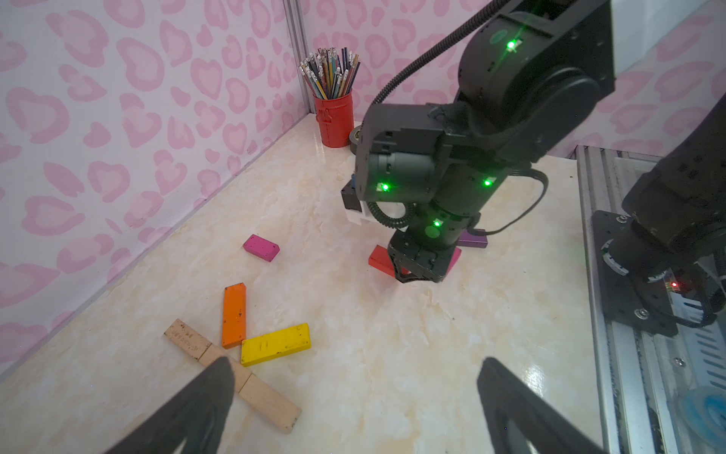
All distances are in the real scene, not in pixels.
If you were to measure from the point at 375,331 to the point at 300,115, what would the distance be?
670 millimetres

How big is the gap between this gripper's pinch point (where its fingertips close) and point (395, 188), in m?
0.118

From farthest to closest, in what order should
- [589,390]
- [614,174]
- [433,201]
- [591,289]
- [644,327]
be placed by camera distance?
1. [614,174]
2. [591,289]
3. [644,327]
4. [589,390]
5. [433,201]

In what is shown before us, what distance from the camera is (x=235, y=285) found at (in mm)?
404

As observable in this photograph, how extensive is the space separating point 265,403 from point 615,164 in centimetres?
74.8

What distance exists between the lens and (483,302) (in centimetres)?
36.9

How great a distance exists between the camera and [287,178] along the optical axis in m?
0.595

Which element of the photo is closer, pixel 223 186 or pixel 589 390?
pixel 589 390

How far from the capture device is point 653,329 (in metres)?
0.317

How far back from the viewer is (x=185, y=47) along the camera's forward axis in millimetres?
482

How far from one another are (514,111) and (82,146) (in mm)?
576

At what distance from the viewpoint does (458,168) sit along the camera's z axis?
0.184 m

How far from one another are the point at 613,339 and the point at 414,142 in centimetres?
37.7

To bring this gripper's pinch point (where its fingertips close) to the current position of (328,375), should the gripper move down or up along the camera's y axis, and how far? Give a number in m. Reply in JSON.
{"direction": "down", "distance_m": 0.130}

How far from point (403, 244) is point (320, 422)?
217mm

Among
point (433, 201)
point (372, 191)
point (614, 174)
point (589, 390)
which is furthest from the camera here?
point (614, 174)

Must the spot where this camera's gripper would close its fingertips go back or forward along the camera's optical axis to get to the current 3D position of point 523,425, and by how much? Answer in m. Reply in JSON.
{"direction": "back", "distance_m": 0.026}

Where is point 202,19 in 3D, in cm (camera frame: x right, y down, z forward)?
(-29.8, -37.6, 49.5)

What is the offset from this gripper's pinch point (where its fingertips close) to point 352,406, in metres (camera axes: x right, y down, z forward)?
(-0.004, 0.151, 0.206)

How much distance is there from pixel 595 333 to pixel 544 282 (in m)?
0.078

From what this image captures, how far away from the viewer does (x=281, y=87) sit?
0.704 meters

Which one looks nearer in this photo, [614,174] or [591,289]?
[591,289]

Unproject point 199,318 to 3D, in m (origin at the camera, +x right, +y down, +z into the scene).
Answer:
(-0.240, 0.133, 0.390)

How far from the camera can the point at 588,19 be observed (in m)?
0.119

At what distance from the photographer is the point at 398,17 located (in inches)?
22.76

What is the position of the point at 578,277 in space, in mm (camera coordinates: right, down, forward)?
(336, 73, 381)

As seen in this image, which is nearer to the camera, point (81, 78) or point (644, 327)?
point (644, 327)
